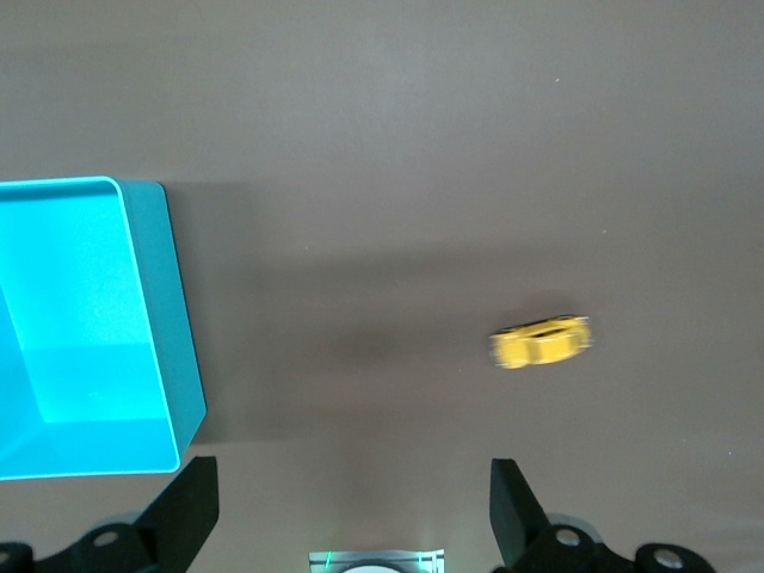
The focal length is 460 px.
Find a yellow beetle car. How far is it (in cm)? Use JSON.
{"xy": [542, 343], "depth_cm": 52.7}
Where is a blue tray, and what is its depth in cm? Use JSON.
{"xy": [85, 336], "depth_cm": 57.5}
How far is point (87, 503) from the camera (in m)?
0.647
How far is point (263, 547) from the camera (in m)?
0.668
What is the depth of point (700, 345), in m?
0.561
